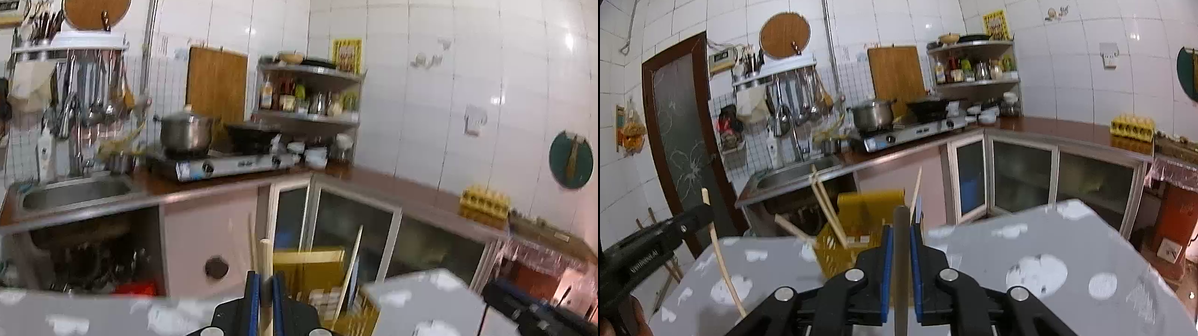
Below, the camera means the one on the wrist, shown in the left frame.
From the lens, the pot near [186, 132] is about 120.2 cm away.
As far as I can tell, the sink near [74, 192] is 95.6 cm from the camera.
The span of the pot near [186, 132] from edge to edge is 23.5 cm.
